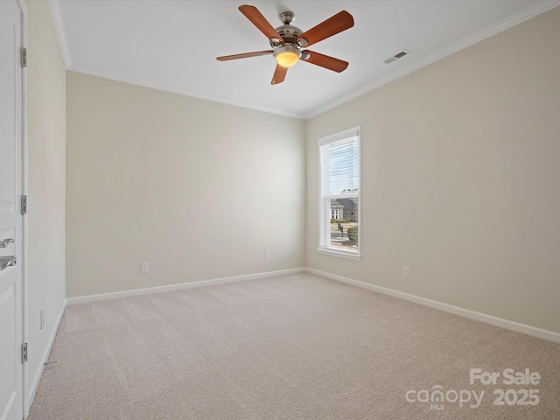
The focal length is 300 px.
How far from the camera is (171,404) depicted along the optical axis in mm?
1654

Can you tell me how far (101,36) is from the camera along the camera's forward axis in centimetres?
282

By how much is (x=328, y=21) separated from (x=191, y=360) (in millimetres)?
2587

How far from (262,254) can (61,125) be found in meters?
2.96

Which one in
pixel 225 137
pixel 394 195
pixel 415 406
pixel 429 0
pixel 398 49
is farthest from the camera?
pixel 225 137

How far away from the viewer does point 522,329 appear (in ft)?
8.40

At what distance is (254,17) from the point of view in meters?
2.10

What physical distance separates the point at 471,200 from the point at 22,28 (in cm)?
357

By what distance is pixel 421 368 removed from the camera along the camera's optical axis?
201 centimetres

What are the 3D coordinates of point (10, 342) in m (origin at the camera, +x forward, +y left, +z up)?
(1.38, 1.23, -0.61)

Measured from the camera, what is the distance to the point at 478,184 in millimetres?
2879

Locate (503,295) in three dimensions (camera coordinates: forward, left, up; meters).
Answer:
(2.70, -1.99, -0.76)

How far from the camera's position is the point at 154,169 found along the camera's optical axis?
384 cm

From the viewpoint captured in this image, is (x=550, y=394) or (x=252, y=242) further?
(x=252, y=242)

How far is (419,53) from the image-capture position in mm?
3168

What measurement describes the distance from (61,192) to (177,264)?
156 centimetres

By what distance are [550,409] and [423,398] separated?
636mm

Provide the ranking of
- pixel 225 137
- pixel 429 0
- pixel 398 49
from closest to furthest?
pixel 429 0, pixel 398 49, pixel 225 137

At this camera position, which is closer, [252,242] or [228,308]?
[228,308]

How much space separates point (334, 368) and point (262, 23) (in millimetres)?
2450

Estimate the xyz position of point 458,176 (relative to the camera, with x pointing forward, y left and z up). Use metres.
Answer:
(3.03, -1.79, 0.34)

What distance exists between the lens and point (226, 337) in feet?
8.29

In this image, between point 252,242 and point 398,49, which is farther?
point 252,242
